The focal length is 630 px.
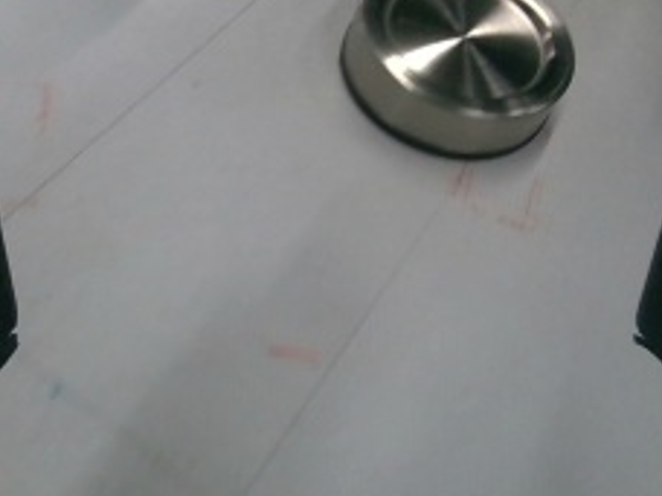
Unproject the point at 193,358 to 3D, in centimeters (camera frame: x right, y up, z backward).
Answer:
(-3.4, -2.7, -15.3)

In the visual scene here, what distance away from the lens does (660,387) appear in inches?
6.99

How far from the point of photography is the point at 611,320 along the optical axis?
184 mm

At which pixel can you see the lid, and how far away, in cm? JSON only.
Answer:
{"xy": [457, 53], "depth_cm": 19.9}

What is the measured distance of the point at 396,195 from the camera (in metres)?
0.19

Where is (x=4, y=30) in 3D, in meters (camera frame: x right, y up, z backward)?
(-0.103, 0.068, -0.191)

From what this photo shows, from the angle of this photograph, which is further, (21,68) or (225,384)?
(21,68)

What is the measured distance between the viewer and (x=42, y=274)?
0.15m

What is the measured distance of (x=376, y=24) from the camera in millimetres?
196

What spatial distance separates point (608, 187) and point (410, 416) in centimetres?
10.7

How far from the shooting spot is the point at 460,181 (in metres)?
0.20

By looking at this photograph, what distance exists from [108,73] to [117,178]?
40mm

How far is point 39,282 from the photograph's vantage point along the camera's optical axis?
153 mm

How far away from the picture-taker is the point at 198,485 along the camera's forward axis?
13.9 centimetres

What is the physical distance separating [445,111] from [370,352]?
7.4 centimetres

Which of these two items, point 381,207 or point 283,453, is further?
point 381,207

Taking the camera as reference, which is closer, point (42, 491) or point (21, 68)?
point (42, 491)
